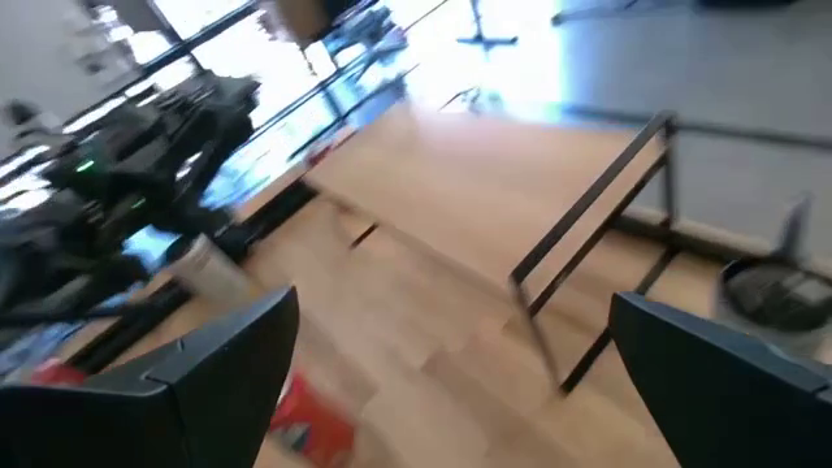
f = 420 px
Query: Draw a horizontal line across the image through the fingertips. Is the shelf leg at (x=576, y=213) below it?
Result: No.
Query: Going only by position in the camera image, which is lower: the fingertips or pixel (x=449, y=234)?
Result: The fingertips are lower in the camera image.
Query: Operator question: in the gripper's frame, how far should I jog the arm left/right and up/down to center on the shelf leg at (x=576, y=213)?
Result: Shift 10.4 centimetres to the right and 4.2 centimetres down.
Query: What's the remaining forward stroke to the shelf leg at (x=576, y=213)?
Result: Close to 20.9 centimetres.
